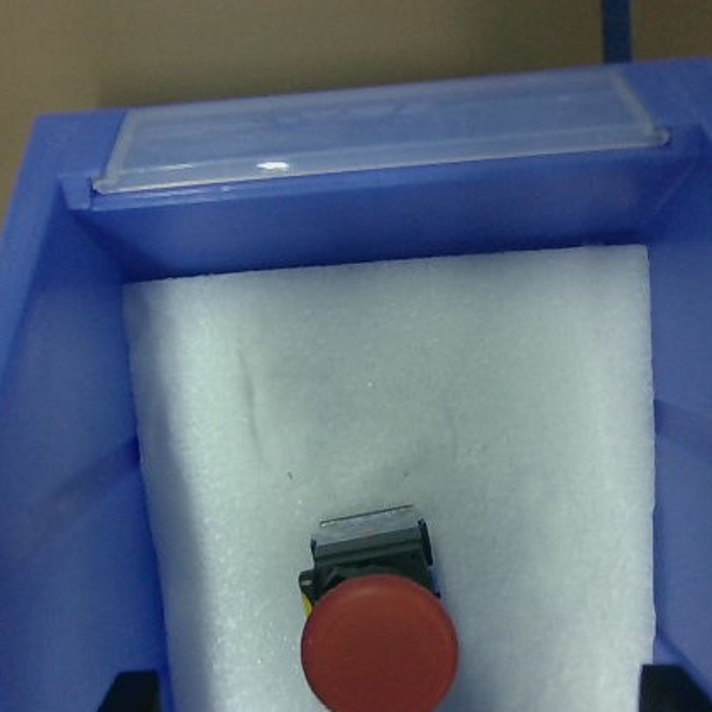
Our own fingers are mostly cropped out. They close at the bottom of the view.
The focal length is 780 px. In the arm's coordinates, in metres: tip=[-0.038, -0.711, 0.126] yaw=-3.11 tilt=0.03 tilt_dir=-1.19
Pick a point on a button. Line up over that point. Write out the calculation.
Button: at (379, 648)
Spot straight below the gripper: (387, 638)
Error right in the image ≈ -0.001 m
Error up in the image ≈ -0.003 m
Image right, in the arm's axes = (cos(yaw), sin(yaw)) = (cos(-3.11), sin(-3.11)) = (-1.000, -0.032)
Image up, in the arm's axes = (-sin(yaw), cos(yaw)) = (0.032, -1.000)
Move = error right × image right + error up × image up = -0.001 × (-1.000, -0.032) + (-0.003) × (0.032, -1.000) = (0.001, 0.003) m
New position = tip + move = (-0.038, -0.711) + (0.001, 0.003) = (-0.037, -0.708) m
Length of the move = √(0.001² + 0.003²) = 0.003 m
Lined up to begin with (within 0.02 m)? 0.003 < 0.02, so yes
